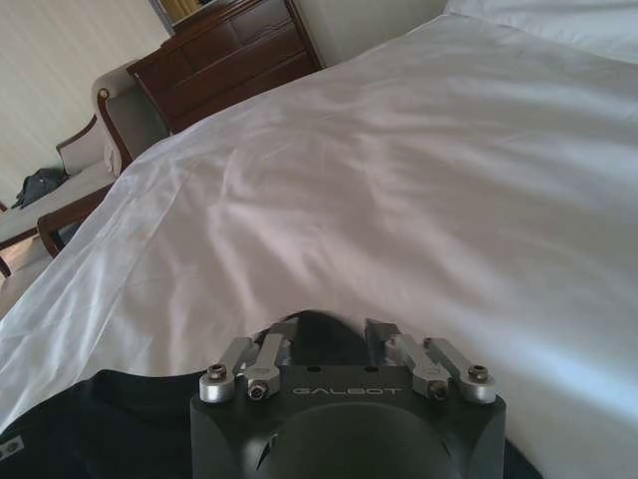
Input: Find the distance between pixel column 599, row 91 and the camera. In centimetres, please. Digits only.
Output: 41.7
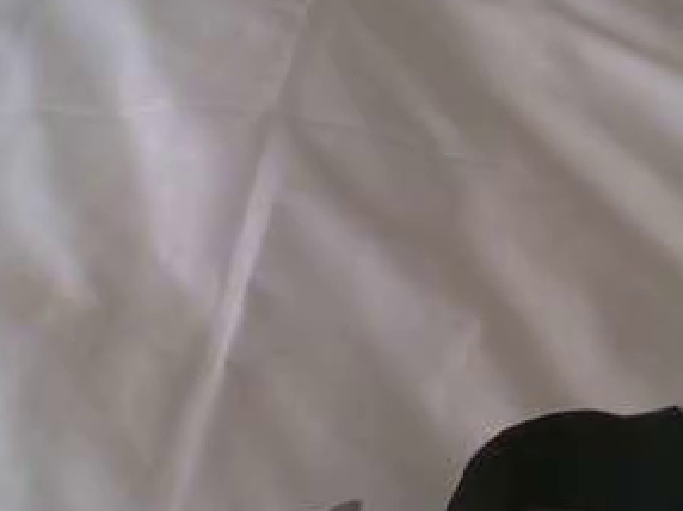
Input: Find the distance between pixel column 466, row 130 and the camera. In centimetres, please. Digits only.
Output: 46.0
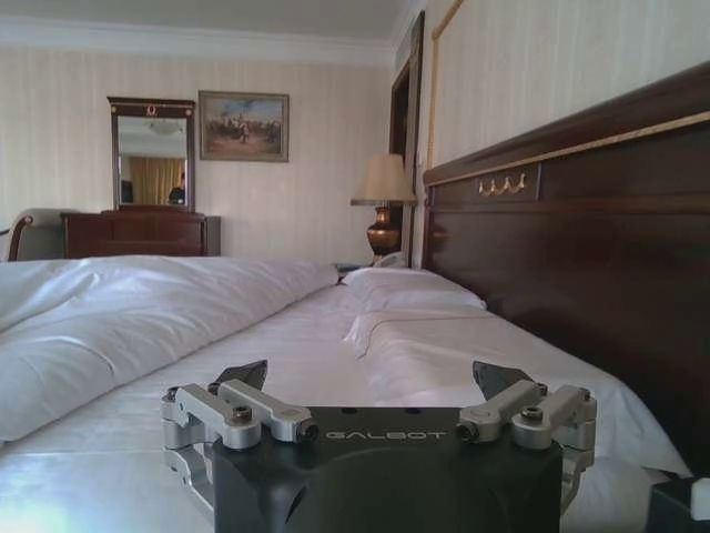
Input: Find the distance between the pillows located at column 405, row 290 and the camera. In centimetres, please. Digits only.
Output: 154.9
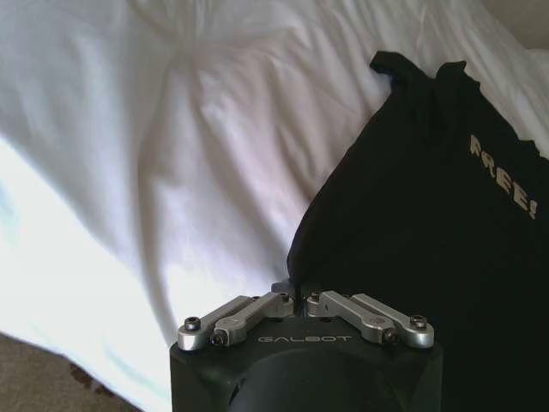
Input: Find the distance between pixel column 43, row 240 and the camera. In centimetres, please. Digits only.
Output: 20.7
